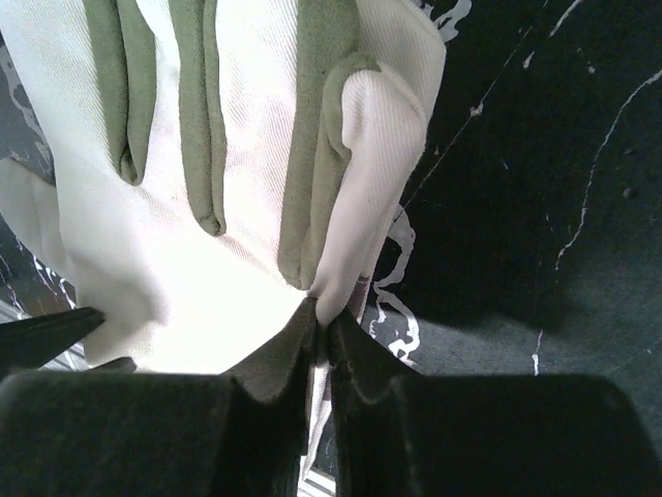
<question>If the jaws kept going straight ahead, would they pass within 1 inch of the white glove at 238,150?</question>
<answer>No.</answer>
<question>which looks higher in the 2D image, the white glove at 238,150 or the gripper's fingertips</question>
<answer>The white glove at 238,150.</answer>
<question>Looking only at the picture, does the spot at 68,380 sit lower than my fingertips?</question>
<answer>Yes.</answer>
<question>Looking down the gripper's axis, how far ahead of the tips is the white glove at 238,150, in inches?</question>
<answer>0.8</answer>
